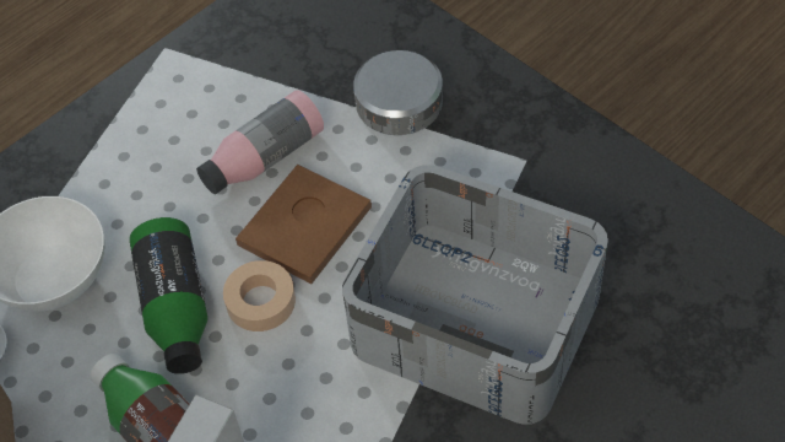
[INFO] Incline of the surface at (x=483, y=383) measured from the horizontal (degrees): 90°
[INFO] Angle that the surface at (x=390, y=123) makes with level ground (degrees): 89°
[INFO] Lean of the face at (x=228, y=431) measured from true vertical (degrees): 1°
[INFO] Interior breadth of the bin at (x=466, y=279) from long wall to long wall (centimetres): 14 cm
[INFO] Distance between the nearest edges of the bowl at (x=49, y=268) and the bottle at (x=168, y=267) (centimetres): 2 cm
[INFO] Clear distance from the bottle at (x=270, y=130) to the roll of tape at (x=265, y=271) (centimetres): 8 cm
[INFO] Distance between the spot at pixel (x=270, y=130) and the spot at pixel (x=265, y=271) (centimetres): 14 cm
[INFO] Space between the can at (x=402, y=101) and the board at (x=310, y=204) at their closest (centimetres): 8 cm
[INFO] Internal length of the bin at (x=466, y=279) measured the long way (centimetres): 17 cm
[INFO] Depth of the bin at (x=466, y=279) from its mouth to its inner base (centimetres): 8 cm
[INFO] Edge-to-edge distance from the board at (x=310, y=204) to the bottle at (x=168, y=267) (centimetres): 4 cm
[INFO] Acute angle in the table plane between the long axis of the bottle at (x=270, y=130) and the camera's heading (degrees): 53°
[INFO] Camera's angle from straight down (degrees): 35°
